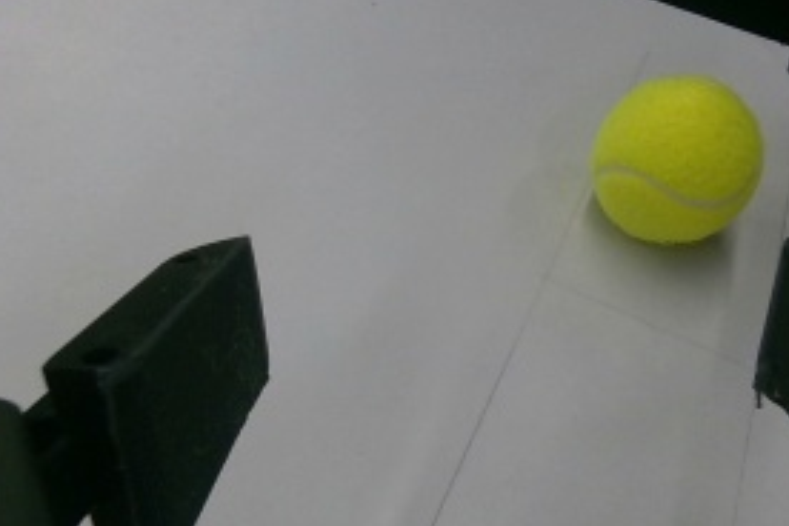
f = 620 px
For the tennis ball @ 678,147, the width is 6.2 cm.
